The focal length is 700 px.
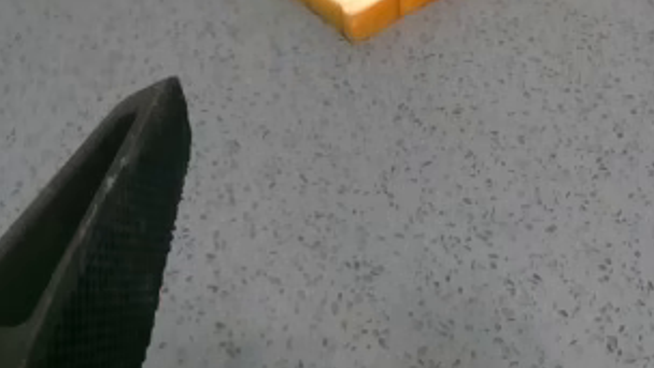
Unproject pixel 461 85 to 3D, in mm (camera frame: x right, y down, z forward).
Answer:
(75, -55, 378)

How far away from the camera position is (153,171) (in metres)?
0.105

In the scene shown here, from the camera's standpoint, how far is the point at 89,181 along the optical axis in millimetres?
95

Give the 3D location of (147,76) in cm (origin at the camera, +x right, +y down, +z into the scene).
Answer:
(-10.3, -6.3, 41.0)

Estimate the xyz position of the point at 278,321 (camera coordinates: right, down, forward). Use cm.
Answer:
(-1.9, 5.6, 29.7)

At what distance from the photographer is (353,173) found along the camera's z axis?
13.58 inches

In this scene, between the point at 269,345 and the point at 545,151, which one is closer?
the point at 269,345

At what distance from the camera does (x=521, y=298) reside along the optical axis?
29.1 cm

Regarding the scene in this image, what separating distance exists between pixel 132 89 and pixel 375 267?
0.612 feet

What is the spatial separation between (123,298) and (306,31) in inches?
13.63

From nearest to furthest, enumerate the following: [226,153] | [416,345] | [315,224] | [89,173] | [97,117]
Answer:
[89,173] < [416,345] < [315,224] < [226,153] < [97,117]

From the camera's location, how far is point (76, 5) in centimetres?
46.6

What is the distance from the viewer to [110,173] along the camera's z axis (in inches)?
3.70

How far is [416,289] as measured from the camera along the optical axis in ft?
0.982

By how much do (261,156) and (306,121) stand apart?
3.2cm

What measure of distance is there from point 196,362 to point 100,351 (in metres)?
0.211

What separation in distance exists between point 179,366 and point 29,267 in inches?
8.56

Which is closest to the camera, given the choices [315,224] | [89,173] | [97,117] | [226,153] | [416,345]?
[89,173]

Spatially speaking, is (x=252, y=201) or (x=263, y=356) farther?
(x=252, y=201)

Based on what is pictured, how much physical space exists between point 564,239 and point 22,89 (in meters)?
0.312

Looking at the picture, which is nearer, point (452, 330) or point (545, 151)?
point (452, 330)

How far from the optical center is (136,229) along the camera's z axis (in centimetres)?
9.9

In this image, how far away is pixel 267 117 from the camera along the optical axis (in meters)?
0.377
